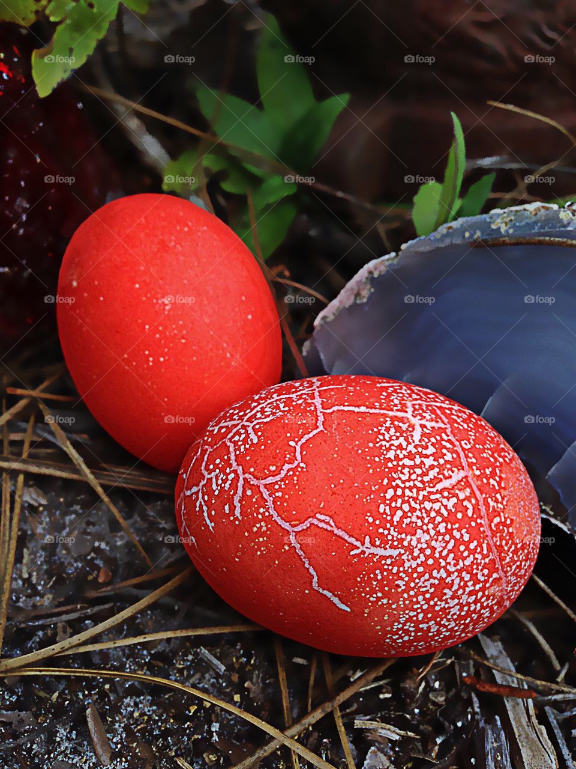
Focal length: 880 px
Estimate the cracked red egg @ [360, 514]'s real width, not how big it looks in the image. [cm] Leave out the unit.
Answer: 4.3
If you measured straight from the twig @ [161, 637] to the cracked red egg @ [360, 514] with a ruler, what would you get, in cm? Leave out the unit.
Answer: 4.3
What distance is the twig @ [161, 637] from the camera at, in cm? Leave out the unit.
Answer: 14.9
